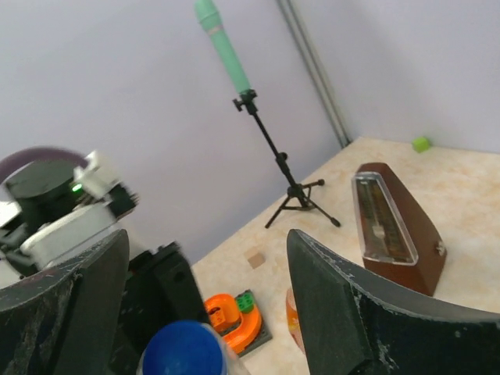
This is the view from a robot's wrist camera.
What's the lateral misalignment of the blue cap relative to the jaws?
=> 8 millimeters left
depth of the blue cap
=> 121 millimeters
